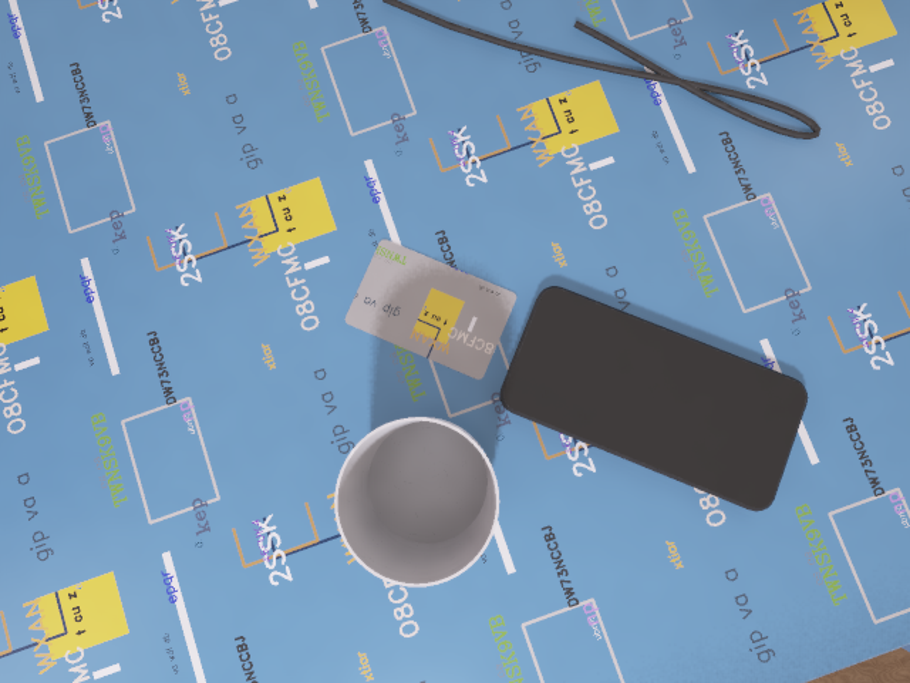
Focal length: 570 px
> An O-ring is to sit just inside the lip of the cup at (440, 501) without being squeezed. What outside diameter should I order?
68 millimetres.
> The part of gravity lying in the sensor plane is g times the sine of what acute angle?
7 deg.
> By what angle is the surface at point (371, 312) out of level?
0 deg.
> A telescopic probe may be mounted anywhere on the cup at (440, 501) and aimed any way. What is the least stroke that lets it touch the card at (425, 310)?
28 millimetres.
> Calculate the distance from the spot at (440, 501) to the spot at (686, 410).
142 millimetres.
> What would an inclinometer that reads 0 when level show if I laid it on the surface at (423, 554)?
88 deg.
